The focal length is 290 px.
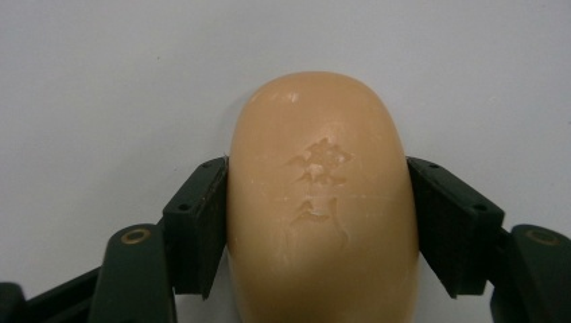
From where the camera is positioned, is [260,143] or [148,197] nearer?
[260,143]

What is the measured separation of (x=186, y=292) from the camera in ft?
0.232

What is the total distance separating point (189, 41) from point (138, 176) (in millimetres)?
64

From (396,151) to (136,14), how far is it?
0.429 feet

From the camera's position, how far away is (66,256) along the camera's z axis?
0.103m

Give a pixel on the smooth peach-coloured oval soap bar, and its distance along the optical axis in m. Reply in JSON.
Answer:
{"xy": [321, 202], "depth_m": 0.074}

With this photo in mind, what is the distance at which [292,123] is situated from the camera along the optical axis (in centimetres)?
8.3

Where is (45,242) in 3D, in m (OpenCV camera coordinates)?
(-0.086, 0.029, 0.104)

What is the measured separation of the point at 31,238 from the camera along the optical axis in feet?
0.343

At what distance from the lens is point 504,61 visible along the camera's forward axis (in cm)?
12.6

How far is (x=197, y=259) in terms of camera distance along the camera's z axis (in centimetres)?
6.8

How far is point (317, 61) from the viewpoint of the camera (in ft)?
0.416

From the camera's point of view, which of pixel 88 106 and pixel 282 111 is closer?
pixel 282 111

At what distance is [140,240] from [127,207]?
0.169ft

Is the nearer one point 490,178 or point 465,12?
point 490,178

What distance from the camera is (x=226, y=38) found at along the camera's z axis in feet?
0.428

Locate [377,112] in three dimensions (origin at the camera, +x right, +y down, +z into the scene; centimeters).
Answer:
(2.8, -1.5, 8.9)
